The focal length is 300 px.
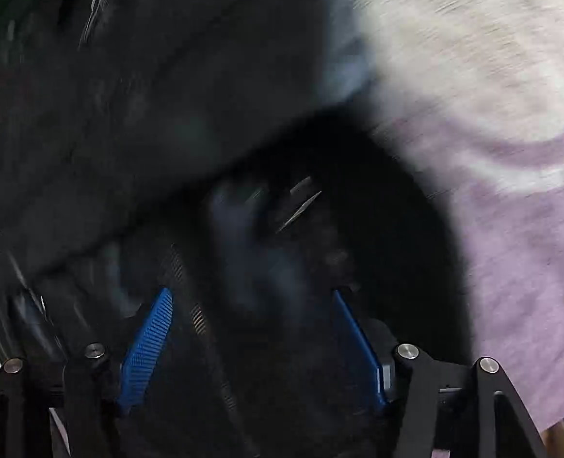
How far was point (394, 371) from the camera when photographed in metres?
0.073

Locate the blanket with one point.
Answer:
[519, 175]

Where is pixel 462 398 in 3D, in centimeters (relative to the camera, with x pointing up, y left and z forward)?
(-5.0, -5.4, 6.5)

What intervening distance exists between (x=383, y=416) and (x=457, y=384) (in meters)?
0.025

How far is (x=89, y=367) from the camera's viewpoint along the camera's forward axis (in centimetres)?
6.3

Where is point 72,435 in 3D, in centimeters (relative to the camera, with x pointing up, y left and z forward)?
(-4.7, 4.3, 4.1)

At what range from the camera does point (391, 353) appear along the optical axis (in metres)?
0.077

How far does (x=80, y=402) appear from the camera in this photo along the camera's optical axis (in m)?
0.051

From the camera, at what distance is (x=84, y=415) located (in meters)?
0.048

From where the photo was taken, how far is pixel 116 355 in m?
0.072

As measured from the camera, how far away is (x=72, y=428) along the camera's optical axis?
0.141 feet

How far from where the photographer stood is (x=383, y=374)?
7.2 cm
